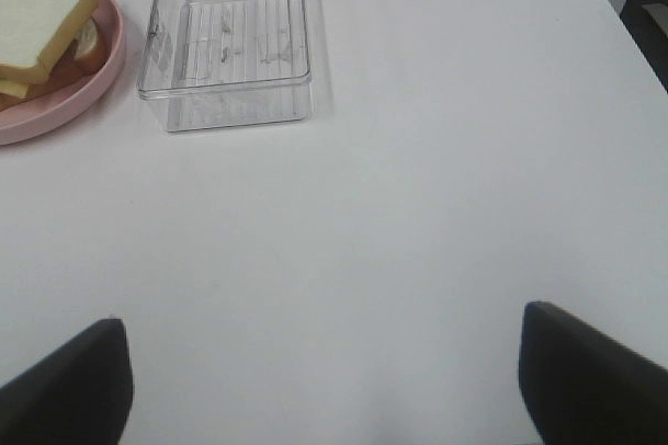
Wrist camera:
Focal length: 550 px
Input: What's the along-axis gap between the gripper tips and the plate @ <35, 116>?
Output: 33.4 centimetres forward.
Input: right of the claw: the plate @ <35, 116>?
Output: no
